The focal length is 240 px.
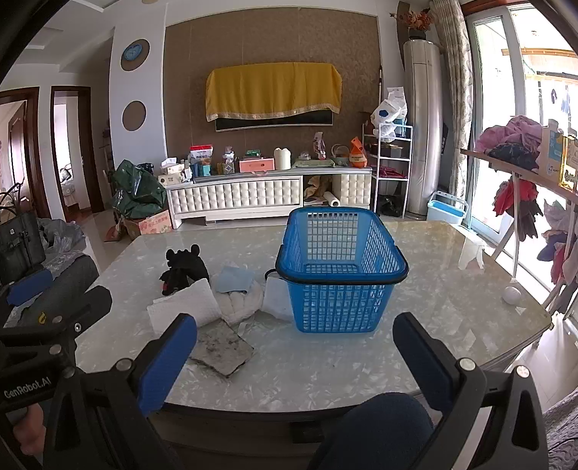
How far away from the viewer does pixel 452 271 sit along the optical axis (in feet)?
1.49

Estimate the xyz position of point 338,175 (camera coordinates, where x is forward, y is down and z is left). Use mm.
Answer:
(1829, -483, -399)

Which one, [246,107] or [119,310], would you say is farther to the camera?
[246,107]

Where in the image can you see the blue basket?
[342,277]

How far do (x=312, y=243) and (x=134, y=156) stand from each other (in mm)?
2176

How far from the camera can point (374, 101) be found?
5.737 ft

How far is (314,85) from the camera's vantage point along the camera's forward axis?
1.64m

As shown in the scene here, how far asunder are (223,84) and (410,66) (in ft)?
5.20

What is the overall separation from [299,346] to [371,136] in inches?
71.08

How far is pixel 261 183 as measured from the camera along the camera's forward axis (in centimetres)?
172.3

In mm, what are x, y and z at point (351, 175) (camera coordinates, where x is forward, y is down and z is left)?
(1748, -467, -484)

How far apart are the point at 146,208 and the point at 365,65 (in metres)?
2.19

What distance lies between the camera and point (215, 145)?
1.84 meters

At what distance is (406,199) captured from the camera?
1802 mm

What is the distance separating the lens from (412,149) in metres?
1.64

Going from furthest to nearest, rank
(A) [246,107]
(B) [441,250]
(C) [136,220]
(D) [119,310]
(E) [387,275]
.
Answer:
(A) [246,107], (C) [136,220], (B) [441,250], (D) [119,310], (E) [387,275]

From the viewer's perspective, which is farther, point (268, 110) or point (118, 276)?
point (268, 110)

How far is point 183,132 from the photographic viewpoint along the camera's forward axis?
1.78 meters
